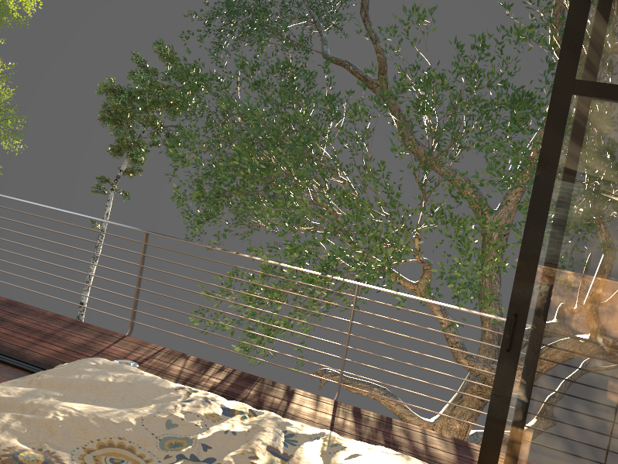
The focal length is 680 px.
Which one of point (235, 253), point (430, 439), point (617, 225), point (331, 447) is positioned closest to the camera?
point (331, 447)

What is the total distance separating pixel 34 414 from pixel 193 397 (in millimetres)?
543

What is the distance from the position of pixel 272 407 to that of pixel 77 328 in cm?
173

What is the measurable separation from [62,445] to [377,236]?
17.1 ft

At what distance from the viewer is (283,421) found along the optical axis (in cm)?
240

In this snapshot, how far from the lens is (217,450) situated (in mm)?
2151

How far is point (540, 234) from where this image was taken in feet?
9.58

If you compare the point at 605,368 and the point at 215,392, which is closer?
the point at 605,368

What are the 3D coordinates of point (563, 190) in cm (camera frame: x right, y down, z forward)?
(110, -18, 288)

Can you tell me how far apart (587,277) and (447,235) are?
14.8 feet

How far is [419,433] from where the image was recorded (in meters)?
4.10

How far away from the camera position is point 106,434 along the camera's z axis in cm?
209

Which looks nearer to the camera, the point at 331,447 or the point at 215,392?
the point at 331,447

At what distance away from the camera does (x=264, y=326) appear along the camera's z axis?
8.52 metres

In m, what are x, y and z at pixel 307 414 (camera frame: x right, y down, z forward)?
(-0.01, 1.08, 4.11)

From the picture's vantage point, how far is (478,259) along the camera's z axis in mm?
7341

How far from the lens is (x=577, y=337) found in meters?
2.88

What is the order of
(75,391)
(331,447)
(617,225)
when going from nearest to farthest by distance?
(331,447) → (75,391) → (617,225)

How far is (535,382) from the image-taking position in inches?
116

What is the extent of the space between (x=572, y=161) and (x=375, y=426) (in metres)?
2.05

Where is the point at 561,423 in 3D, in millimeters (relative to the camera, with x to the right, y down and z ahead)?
(1093, 828, 2917)

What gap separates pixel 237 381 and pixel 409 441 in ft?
3.92

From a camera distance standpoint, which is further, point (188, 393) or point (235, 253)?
point (235, 253)
